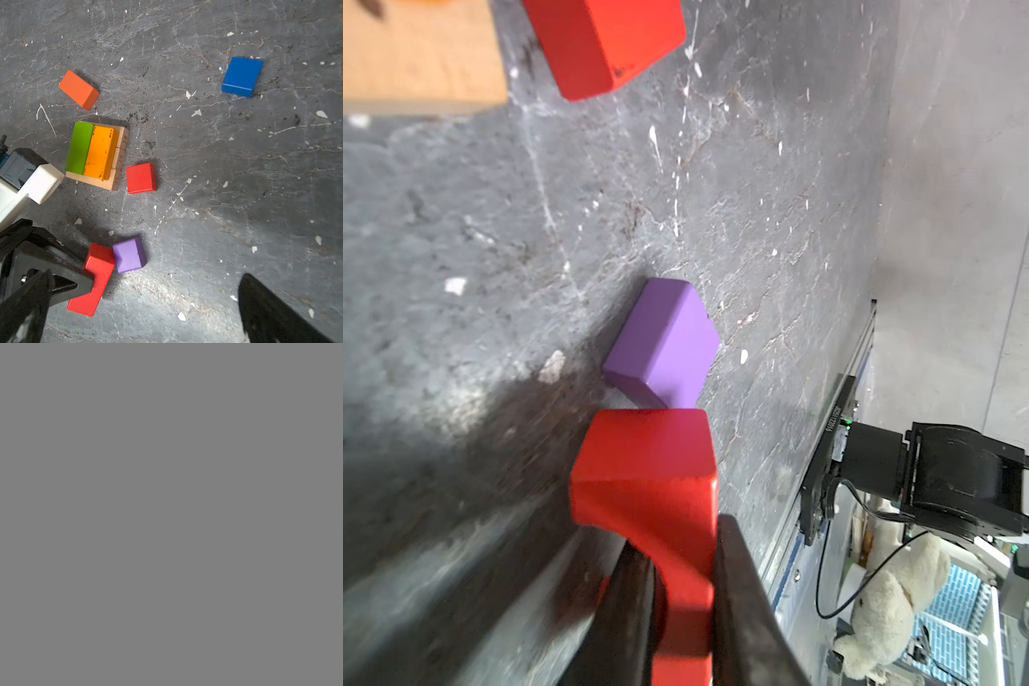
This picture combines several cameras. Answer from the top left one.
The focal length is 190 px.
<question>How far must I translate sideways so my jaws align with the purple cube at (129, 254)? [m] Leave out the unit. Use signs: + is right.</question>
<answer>-0.015</answer>
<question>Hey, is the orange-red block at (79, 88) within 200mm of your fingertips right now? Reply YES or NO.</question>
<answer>NO</answer>
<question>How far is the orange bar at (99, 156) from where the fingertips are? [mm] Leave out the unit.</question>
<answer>156</answer>
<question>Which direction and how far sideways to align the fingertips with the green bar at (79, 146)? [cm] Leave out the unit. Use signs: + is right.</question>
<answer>-7.7</answer>
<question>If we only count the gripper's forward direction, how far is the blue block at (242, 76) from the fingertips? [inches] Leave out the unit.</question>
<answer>5.8</answer>
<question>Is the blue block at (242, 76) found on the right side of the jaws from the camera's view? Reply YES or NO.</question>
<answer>YES</answer>
